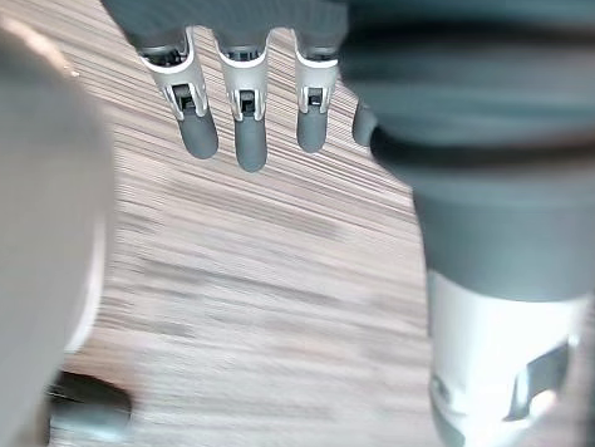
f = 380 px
Estimate the distance between the camera and pixel (85,37). Report lengths in mm. -> 476 millimeters.
How much deeper does pixel (148,369) sit in the image than pixel (453,342)? Report lengths in mm. -> 435 millimeters.
Determine the additional camera distance of pixel (176,249) over pixel (215,4). Report lengths in mm. -> 447 millimeters.
In this picture, how far from the camera is pixel (242,87)? Report lengths in mm. -> 142 millimeters.
If I'm looking through this camera, how far away is pixel (486,318)? Report lengths in mm. -> 71 millimeters.
What's the distance between pixel (486,318) and pixel (453,342)? Report lengths in mm. -> 10 millimeters.
Find the distance between pixel (215,4) and pixel (148,369). Report lengths in mm. -> 533 millimeters.
